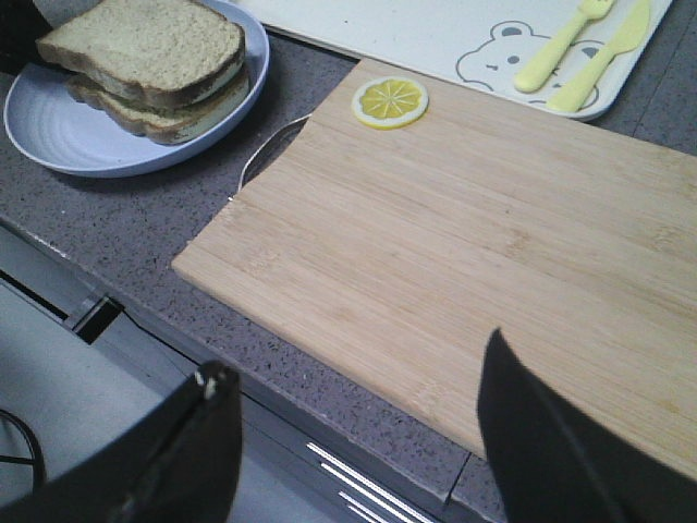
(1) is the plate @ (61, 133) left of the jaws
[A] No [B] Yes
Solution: B
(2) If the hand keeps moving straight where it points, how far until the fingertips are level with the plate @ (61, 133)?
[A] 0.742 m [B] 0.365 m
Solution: B
